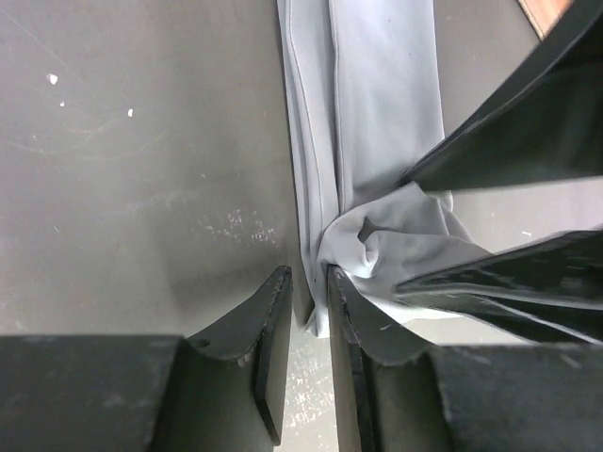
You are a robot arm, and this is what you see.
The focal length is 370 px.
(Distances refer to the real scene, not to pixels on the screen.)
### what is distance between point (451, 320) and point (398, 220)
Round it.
4 in

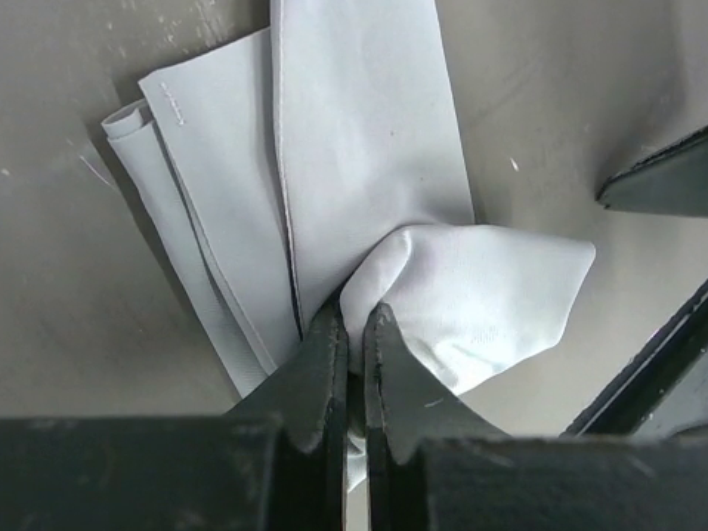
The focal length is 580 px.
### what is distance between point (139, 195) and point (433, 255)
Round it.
3 in

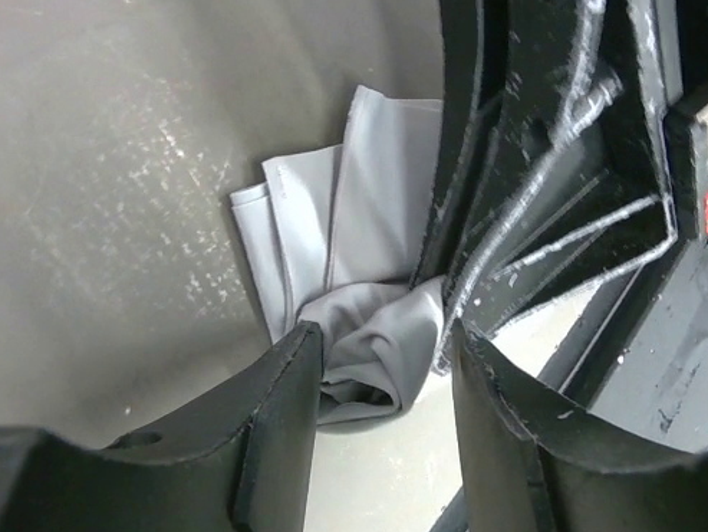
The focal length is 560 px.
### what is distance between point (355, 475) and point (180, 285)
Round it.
3 in

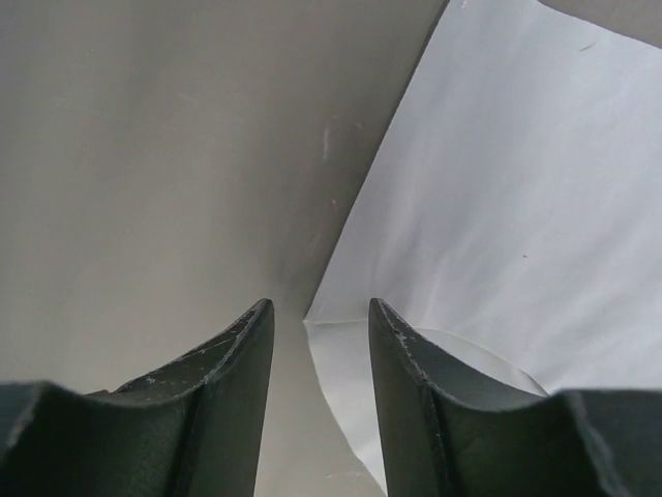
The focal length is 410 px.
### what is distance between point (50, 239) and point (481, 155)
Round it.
7 in

